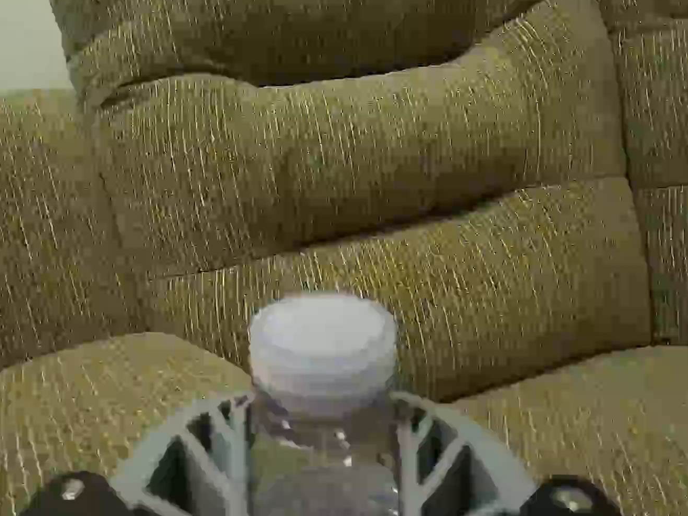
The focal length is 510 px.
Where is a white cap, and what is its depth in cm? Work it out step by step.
Pixel: (323, 349)
Endpoints: (249, 355), (395, 355)
Size in pixels = 395 - 249 = 146 px
Physical size ≈ 2.6 cm
Depth = focal length × physical size / size in pixels = 510 × 2.6 / 146 = 9.1 cm
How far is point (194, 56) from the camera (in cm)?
57.1
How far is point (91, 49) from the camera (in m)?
0.584
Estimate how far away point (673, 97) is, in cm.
58.9
